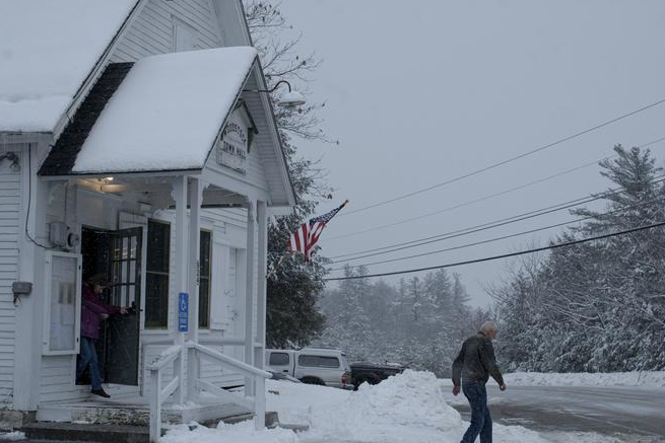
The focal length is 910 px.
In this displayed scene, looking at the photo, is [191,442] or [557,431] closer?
[191,442]

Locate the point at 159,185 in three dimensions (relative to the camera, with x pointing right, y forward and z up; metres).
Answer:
(-2.53, 13.41, 0.54)

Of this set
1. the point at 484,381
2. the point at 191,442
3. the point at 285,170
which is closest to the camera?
the point at 191,442

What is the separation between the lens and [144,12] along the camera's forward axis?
604 inches

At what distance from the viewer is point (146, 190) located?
1414 cm

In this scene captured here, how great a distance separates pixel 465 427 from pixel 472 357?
312 centimetres

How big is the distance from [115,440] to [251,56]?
18.4ft

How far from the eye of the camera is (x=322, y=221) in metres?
25.2

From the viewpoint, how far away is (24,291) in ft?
38.5

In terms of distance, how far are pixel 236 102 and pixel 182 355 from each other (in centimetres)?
349

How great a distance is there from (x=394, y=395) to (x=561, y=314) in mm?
44313

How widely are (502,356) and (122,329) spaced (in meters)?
52.0

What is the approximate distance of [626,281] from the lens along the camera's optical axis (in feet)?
171

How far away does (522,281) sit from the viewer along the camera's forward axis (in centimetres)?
6734

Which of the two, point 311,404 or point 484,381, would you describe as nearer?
point 484,381

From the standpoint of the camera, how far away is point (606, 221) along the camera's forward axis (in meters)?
62.7

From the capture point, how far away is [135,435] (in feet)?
35.5

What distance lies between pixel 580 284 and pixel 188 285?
4988 centimetres

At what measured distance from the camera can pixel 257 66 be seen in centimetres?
1335

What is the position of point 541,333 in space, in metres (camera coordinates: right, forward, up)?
(13.45, 58.19, -7.18)

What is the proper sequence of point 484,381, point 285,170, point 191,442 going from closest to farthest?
point 191,442
point 484,381
point 285,170

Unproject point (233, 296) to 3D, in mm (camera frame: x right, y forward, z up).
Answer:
(-2017, 18534, -1524)

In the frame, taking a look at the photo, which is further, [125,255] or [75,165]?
[125,255]
